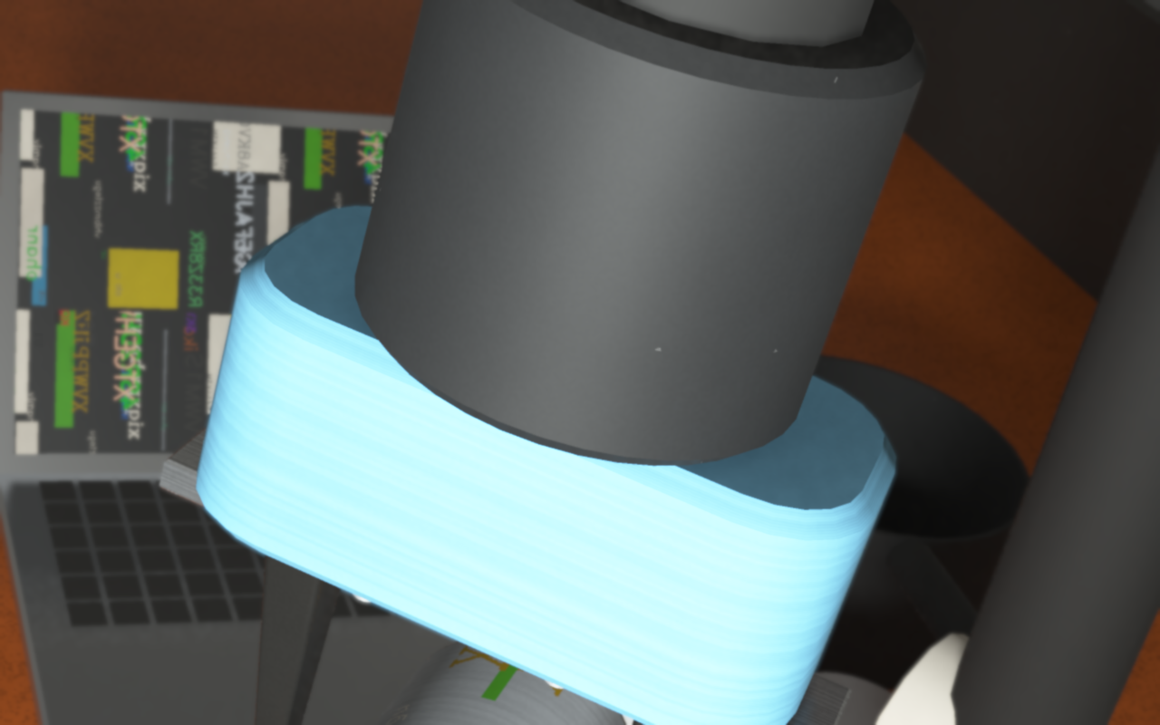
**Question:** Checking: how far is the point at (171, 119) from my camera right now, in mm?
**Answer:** Roughly 1038 millimeters from the viewpoint.

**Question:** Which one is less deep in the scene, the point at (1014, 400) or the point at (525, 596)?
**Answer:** The point at (525, 596), I think.

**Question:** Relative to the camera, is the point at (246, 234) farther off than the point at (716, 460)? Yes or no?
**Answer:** yes

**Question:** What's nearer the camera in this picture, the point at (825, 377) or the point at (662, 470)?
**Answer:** The closer one is the point at (662, 470).

